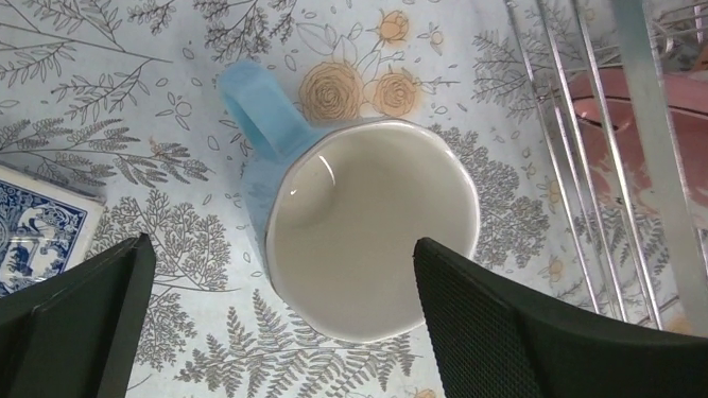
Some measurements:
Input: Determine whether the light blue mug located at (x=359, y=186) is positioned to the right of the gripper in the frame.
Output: Yes
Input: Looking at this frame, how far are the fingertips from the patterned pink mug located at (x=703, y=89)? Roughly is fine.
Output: I'd put it at 21 cm.
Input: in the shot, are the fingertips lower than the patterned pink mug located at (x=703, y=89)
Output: Yes.
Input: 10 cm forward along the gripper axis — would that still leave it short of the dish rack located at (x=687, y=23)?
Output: Yes
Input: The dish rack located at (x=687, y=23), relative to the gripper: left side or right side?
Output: Right.
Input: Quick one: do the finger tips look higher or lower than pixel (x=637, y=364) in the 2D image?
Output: The finger tips are higher in the 2D image.
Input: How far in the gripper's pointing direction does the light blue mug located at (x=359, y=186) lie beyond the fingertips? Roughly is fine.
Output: Around 7 cm forward.
